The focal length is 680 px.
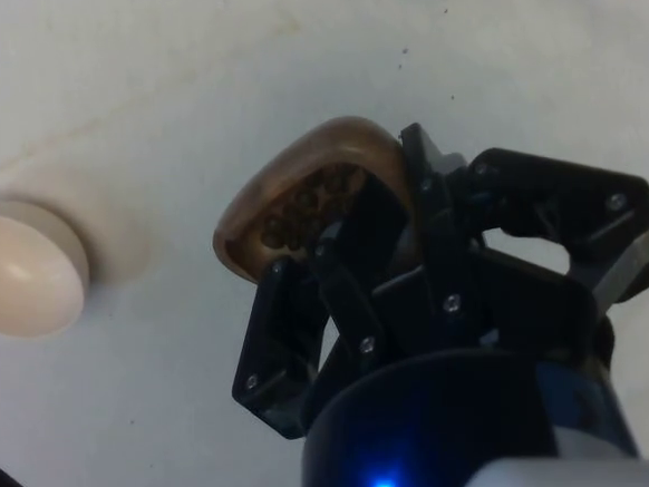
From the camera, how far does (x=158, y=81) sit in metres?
0.468

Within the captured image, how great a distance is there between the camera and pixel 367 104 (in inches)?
18.30

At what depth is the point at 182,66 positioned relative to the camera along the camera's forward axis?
46.0cm

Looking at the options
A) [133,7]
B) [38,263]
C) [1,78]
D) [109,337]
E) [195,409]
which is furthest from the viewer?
[195,409]

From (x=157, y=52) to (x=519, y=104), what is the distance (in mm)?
243

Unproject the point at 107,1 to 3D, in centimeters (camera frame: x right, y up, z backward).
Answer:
(-13.8, 15.4, -44.0)

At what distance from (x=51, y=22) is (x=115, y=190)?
0.416ft

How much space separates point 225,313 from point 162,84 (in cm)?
20.7

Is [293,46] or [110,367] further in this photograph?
[110,367]

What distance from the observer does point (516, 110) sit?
459 millimetres

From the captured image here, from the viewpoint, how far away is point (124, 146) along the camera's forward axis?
49.9 centimetres

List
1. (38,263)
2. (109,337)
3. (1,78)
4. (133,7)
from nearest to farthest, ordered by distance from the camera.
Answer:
(133,7) → (1,78) → (38,263) → (109,337)

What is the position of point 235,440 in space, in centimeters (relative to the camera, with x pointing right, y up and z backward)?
(-8.9, -19.9, -68.1)

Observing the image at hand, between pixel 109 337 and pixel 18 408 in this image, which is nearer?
pixel 109 337

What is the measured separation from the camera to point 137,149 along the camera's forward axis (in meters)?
0.499

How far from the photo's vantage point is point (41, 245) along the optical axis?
54.7cm

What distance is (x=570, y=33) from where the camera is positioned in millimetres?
428

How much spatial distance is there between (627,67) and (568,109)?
4.2 centimetres

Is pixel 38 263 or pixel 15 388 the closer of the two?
pixel 38 263

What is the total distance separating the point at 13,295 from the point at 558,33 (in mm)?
455

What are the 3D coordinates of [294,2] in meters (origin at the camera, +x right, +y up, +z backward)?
(-0.018, 0.151, -0.430)

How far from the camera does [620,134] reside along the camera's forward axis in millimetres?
463

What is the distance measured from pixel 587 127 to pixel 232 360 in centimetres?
35.5
